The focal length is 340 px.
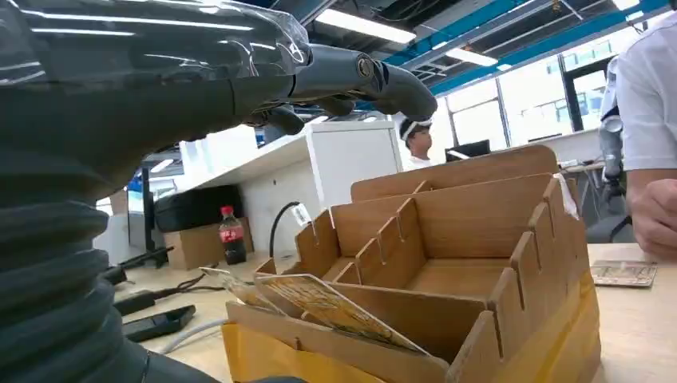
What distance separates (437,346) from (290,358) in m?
0.084

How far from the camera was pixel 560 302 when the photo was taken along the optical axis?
168mm

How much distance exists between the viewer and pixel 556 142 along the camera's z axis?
2.389m

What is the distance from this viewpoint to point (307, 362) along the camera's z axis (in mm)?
174

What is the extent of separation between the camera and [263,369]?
214 mm

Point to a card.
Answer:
(335, 307)

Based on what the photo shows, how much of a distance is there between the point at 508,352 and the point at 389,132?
1.755 ft

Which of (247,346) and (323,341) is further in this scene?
(247,346)

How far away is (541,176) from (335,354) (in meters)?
0.148

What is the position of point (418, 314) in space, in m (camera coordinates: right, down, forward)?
(0.033, 0.054, 0.152)

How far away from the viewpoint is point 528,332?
0.463 ft

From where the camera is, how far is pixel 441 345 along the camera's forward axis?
0.479 ft

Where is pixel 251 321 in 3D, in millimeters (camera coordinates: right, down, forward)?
(-61, 84, 223)

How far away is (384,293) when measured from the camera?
166mm

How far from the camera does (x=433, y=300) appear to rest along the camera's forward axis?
144 mm

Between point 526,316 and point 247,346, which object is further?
point 247,346

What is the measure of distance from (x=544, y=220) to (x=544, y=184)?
1.61 inches
